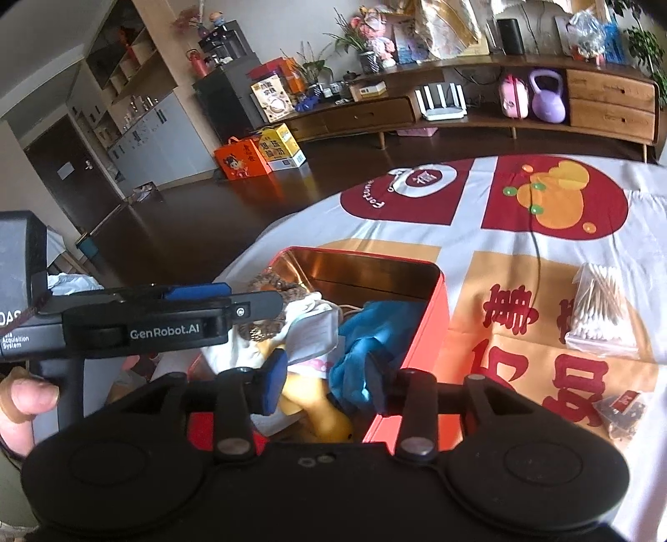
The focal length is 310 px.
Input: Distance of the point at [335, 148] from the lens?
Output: About 201.0 centimetres.
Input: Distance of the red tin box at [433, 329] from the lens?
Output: About 22.9 centimetres.
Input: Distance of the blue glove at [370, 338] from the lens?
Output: About 22.6 centimetres.
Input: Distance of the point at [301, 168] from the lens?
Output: About 199.1 centimetres.
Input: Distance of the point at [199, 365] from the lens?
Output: About 26.7 centimetres.
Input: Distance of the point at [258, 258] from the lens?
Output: About 47.0 centimetres.
